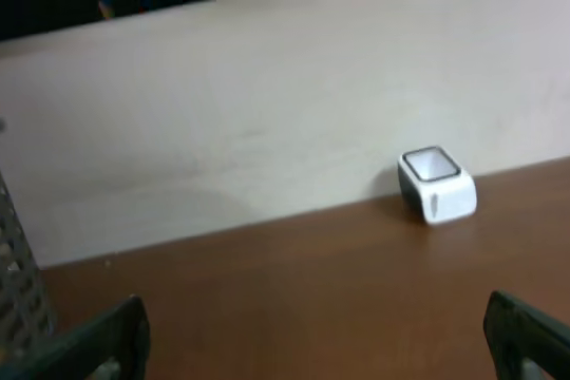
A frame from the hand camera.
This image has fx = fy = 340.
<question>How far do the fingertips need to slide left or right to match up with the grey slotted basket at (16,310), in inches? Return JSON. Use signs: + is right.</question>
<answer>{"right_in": -11.6}</answer>
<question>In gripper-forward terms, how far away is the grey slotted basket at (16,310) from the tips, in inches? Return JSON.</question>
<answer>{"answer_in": 6.9}</answer>
